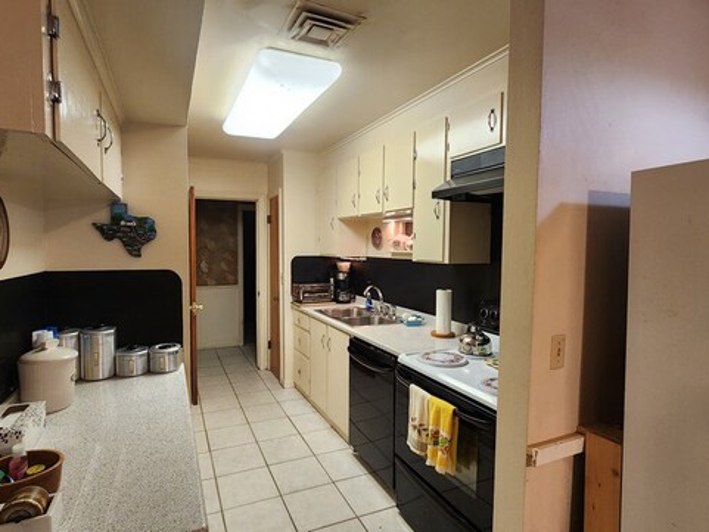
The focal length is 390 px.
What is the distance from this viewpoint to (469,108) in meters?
2.15

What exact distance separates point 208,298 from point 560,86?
5.03 m

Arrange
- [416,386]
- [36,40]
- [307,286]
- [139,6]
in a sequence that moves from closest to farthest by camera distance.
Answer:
[36,40]
[139,6]
[416,386]
[307,286]

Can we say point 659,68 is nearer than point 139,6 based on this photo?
No

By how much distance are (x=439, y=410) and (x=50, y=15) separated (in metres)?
1.85

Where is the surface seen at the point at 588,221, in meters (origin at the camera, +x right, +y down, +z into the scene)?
(0.76, -0.14, 1.30)

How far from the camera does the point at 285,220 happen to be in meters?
4.00

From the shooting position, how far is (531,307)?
1199 mm

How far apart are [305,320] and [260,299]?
1.11 metres

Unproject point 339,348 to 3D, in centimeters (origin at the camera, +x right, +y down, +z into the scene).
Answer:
(-12, 63, 295)

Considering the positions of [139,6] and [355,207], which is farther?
[355,207]

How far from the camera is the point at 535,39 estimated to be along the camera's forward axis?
3.86 feet

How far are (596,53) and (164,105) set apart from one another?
6.22 ft

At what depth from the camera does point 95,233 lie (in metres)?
2.08

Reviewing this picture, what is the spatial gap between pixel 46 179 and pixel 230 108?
1564 millimetres

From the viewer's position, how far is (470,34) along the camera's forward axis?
178 centimetres

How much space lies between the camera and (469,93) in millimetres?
2160

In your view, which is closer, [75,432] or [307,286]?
[75,432]

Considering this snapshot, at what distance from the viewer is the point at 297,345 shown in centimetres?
395

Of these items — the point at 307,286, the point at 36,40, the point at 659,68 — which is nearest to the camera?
the point at 36,40

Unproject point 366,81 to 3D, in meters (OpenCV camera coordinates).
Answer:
(0.06, -1.08, 2.28)

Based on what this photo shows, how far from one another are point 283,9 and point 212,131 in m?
1.89

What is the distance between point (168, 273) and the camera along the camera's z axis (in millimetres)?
2266
